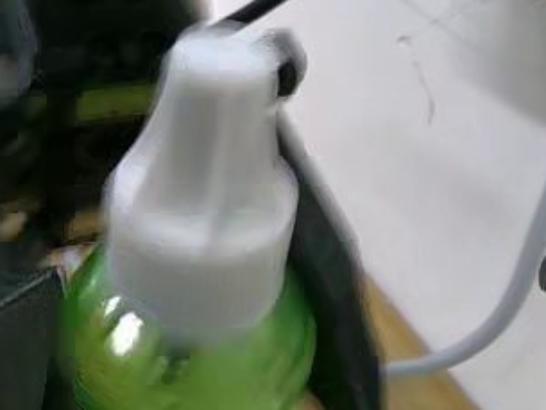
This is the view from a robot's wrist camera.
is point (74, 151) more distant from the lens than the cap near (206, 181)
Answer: Yes.
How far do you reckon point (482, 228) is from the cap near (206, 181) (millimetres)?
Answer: 212 millimetres.
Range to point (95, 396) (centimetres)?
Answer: 10.1 centimetres.
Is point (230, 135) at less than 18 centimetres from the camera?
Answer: Yes.
